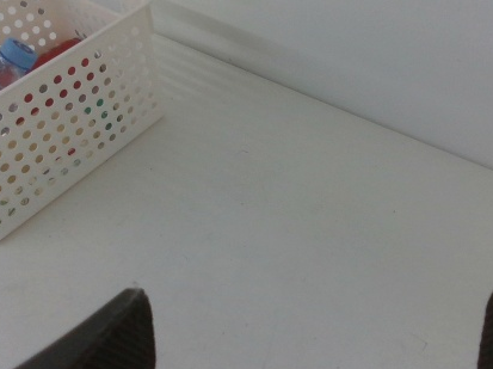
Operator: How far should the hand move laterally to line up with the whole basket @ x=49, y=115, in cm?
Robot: Looks like 22.5 cm left.
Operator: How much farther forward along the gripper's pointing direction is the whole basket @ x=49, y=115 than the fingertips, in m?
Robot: 0.383 m from the fingertips.
